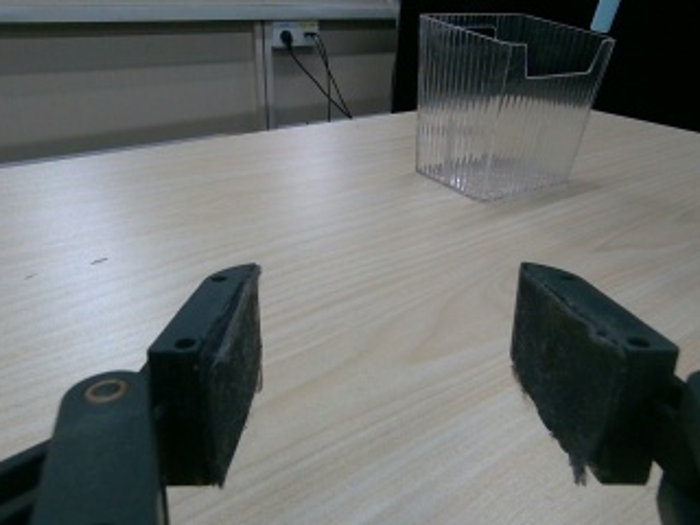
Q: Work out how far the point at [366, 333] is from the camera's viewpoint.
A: 0.209 m
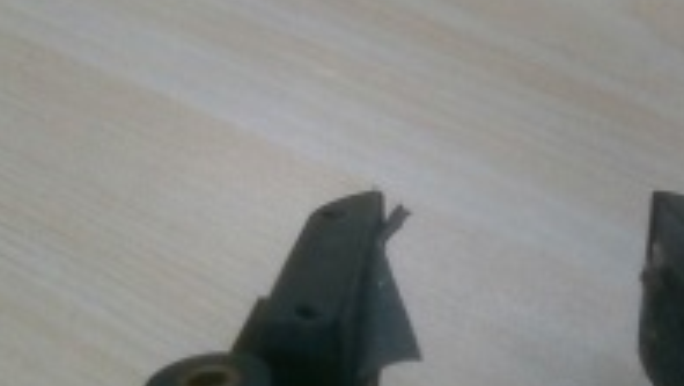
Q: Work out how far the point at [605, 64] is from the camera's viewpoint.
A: 0.158 m
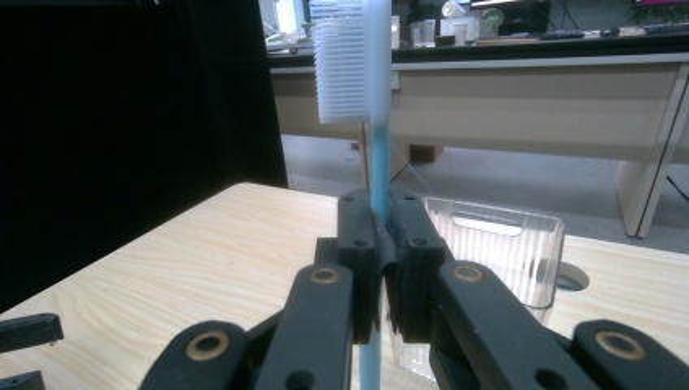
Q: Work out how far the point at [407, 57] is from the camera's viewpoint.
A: 1.057 m
